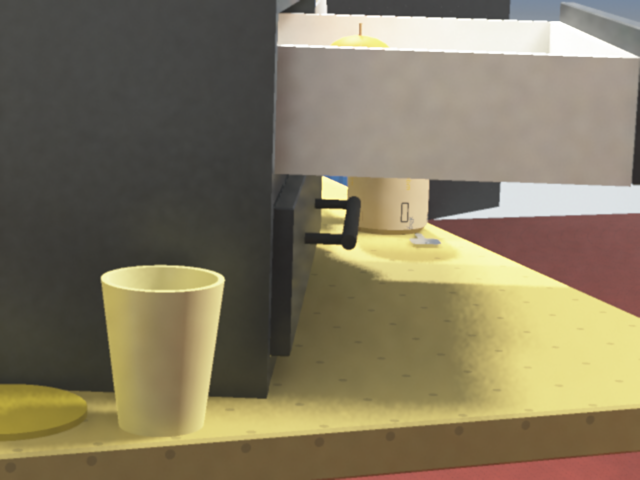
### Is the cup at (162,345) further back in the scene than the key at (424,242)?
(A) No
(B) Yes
A

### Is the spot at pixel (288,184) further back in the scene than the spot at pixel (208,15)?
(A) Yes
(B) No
A

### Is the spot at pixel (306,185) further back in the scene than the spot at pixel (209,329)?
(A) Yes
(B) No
A

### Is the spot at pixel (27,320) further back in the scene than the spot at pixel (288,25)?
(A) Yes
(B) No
B

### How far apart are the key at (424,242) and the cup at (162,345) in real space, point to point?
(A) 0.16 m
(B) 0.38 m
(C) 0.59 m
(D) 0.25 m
C

